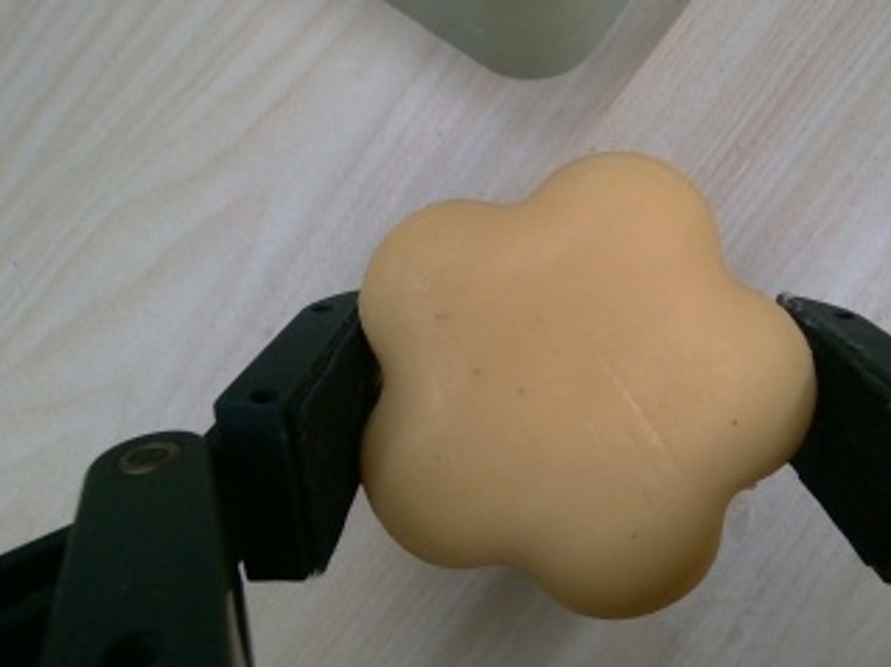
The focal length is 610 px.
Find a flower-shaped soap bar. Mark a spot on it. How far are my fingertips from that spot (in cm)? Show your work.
Where the fingertips would meet: at (589, 347), depth ≈ 11.2 cm
Flower-shaped soap bar: at (598, 376), depth ≈ 7.7 cm
Ahead = object depth - fingertip depth = 7.7 - 11.2 = -3.5 cm
Right of the fingertips ≈ -0.2 cm
Down from the fingertips ≈ 0.3 cm
Straight-line distance = √(ahead² + right² + down²) = √((-3.5)² + (-0.2)² + 0.3²) = 3.5 cm
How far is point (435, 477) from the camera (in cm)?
7.5
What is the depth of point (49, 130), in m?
0.15
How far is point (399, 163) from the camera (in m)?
0.15
